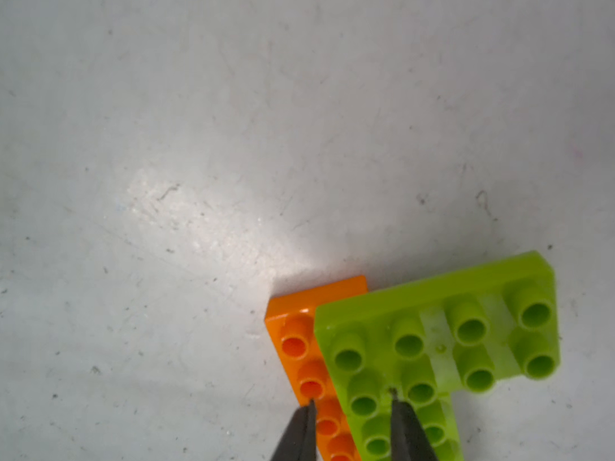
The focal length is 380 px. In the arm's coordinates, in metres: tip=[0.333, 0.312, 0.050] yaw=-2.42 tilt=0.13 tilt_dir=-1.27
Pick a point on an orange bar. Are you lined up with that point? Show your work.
Orange bar: at (334, 436)
Spot straight below the gripper: (356, 400)
Offset right in the picture ≈ -0.008 m
Offset up in the picture ≈ -0.024 m
Picture right, in the arm's axes = (cos(yaw), sin(yaw)) = (cos(-2.42), sin(-2.42)) = (-0.751, -0.661)
Picture up, in the arm's axes = (-sin(yaw), cos(yaw)) = (0.661, -0.751)
Move = offset right × picture right + offset up × picture up = -0.008 × (-0.751, -0.661) + (-0.024) × (0.661, -0.751) = (-0.010, 0.023) m
Goal = tip + move = (0.333, 0.312) + (-0.010, 0.023) = (0.323, 0.335) m
Length of the move = √((-0.010)² + 0.023²) = 0.025 m
Lined up (within 0.02 m)? 0.025 ≥ 0.02, so no
